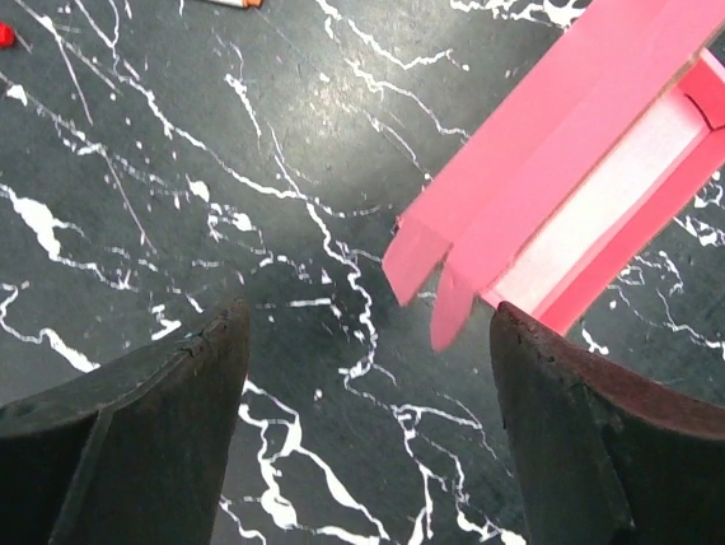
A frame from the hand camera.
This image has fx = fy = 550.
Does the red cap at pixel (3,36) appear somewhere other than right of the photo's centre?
yes

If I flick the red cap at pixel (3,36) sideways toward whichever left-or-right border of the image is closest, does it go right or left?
left

